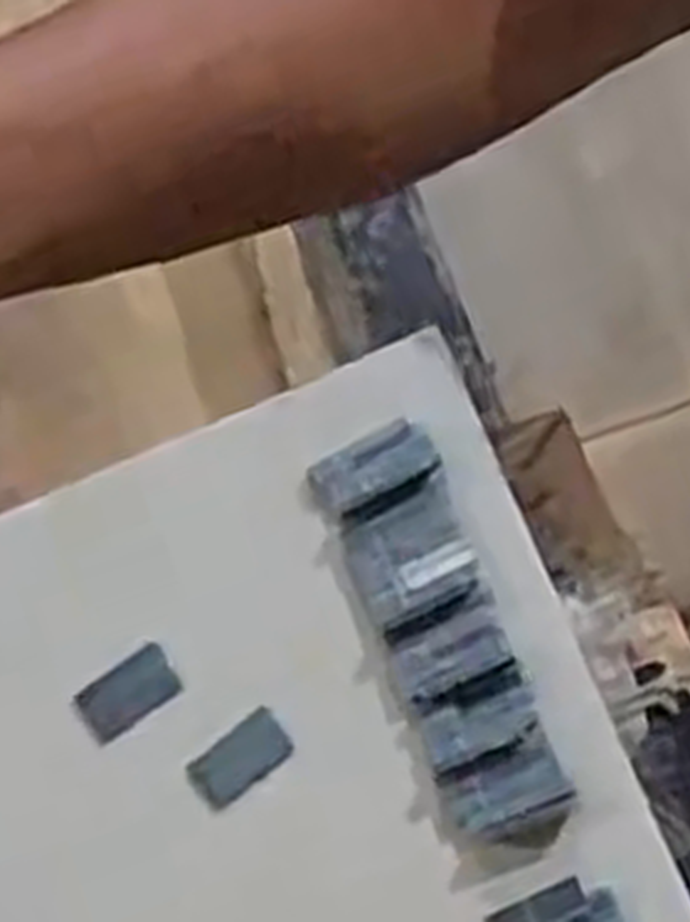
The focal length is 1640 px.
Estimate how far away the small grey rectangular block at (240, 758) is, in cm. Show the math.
Endpoints: (199, 793), (281, 726)
True span ~ 2.1 cm
Apparent span = sqrt((281 - 199)**2 + (793 - 726)**2) = 106 px
Depth = focal length * true span / apparent span = 1640 * 2.1 / 106 = 32.5 cm
